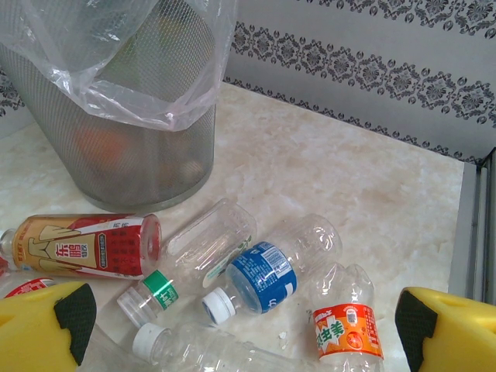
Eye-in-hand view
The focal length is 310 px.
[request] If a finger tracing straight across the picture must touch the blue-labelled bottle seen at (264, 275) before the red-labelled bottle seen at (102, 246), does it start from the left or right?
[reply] Right
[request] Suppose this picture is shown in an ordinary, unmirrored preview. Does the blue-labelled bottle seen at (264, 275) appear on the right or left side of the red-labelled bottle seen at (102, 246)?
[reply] Right
